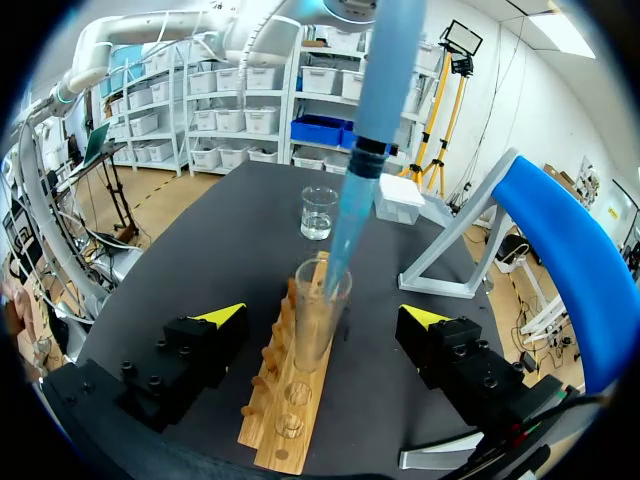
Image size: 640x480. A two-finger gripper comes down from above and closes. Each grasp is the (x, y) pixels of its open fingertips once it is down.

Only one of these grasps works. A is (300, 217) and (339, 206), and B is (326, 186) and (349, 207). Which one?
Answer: A

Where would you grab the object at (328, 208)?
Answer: [[295, 206], [340, 212]]

